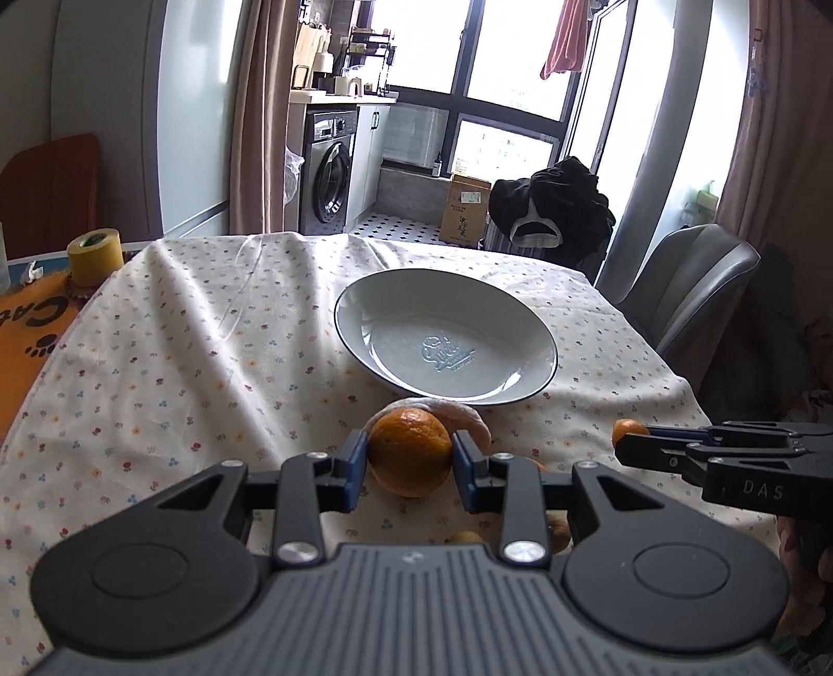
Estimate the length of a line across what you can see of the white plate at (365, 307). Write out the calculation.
Real span ≈ 20.7 cm
Opposite edges: (334, 316), (557, 355)
Span in pixels = √((557 - 334)² + (355 - 316)²) = 226 px
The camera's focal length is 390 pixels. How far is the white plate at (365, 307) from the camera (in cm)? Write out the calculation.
Depth = focal length × real span / span in pixels = 390 × 20.7 / 226 = 35.7 cm
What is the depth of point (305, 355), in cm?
33.7
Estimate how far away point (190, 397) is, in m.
0.27
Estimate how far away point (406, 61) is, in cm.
231.2
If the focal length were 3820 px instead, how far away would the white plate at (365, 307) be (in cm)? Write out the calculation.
Depth = focal length × real span / span in pixels = 3820 × 20.7 / 226 = 349.9 cm
